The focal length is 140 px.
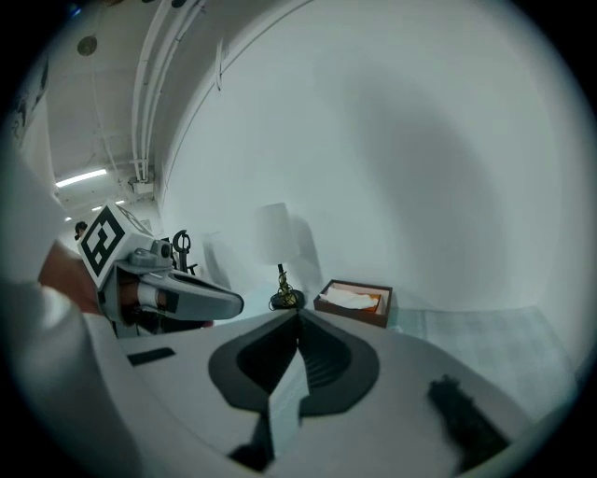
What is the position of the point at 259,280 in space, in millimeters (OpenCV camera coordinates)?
(-226, 240, 770)

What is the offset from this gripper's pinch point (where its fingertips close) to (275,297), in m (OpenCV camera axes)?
(-0.084, 0.172, 0.406)

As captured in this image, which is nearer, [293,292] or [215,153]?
[293,292]

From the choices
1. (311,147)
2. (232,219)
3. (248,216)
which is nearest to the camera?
(311,147)

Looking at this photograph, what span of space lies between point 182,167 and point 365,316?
1992 millimetres

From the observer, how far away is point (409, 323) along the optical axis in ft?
0.994

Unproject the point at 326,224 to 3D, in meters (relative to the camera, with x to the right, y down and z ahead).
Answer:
(0.087, -0.045, 0.453)

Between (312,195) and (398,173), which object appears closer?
(398,173)

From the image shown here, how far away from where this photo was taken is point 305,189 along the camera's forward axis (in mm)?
462

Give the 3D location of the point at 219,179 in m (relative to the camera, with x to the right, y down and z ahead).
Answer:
(-0.490, -0.361, 0.763)

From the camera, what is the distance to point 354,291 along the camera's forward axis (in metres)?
0.408

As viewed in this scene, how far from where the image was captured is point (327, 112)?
0.343 metres

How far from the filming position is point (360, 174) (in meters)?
0.351

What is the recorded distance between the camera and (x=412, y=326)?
0.289m

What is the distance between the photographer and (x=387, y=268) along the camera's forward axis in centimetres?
37.1

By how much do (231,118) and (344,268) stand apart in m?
0.918

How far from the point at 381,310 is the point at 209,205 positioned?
115.5 cm

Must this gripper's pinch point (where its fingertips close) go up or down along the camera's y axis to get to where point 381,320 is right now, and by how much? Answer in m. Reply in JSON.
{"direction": "down", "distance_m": 0.135}

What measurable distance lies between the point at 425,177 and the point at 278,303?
1.936 ft

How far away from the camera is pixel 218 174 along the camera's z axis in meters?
0.759

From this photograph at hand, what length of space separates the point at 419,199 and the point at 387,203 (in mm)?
82

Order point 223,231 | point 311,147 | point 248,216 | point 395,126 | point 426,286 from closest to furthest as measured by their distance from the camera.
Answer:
point 395,126 < point 426,286 < point 311,147 < point 248,216 < point 223,231

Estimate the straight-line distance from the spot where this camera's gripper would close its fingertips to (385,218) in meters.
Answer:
0.354

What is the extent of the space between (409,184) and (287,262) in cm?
51.2

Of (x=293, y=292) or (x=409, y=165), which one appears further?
(x=293, y=292)

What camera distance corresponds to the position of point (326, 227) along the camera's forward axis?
453 millimetres

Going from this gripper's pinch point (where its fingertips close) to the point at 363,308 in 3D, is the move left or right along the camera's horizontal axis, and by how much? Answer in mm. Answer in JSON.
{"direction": "right", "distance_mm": 158}
